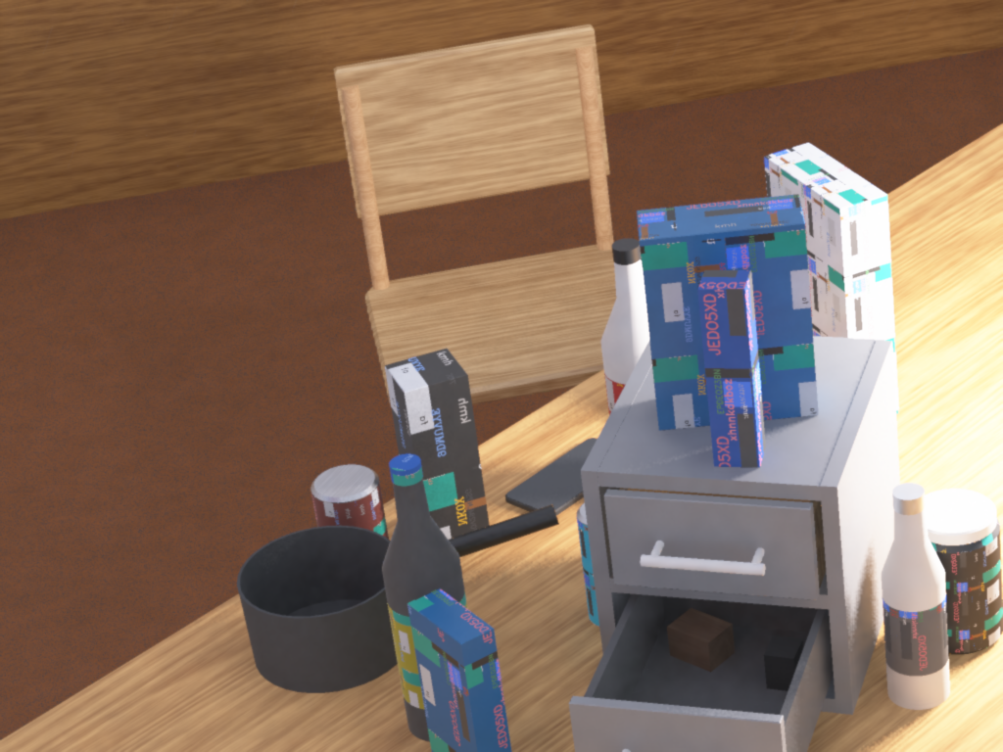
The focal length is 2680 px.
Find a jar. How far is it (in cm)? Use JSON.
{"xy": [968, 566], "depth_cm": 260.2}
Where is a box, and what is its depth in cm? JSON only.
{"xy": [777, 299], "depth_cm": 252.4}
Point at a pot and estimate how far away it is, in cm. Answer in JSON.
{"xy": [332, 585], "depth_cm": 286.1}
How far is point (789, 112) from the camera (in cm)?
596.4
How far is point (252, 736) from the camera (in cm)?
268.1
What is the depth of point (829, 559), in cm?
251.3
